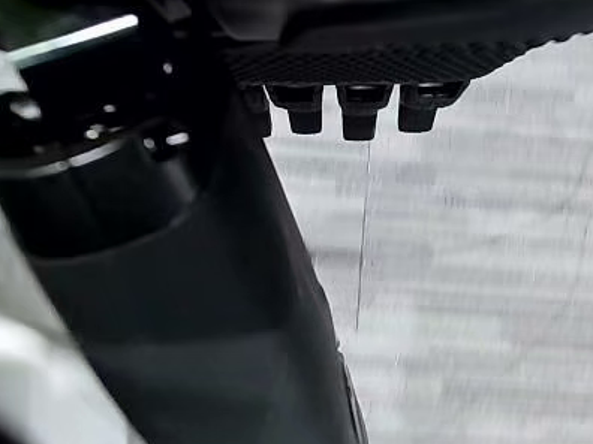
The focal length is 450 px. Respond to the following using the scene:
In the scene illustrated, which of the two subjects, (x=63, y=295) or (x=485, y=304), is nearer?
(x=63, y=295)

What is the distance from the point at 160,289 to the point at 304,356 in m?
0.03

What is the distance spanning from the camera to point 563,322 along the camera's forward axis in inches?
25.04

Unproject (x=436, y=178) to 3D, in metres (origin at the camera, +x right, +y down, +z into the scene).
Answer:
(0.208, -0.065, 0.654)

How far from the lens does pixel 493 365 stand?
0.63m

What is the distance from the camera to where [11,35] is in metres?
0.05

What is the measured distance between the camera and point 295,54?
66mm

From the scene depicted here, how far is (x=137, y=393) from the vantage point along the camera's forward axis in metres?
0.08

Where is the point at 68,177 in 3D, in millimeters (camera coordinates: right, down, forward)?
(-26, -5, 55)

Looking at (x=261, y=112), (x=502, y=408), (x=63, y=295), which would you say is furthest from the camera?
(x=502, y=408)

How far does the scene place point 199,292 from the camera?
0.07 meters

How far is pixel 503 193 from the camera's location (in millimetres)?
651

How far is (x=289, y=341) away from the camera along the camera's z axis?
0.08 metres

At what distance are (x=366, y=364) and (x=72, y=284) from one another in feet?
2.03

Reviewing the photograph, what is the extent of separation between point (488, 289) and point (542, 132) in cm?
25.2

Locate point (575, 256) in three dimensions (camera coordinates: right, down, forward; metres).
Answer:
(0.416, 0.051, 0.643)

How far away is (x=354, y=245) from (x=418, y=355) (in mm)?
182

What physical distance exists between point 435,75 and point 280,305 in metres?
0.05

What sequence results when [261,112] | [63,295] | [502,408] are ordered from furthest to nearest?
[502,408] → [261,112] → [63,295]

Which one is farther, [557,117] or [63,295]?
[557,117]

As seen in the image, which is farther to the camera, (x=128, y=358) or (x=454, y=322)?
(x=454, y=322)

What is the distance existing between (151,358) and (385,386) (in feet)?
2.03

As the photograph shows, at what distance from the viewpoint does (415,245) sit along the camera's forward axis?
0.65m
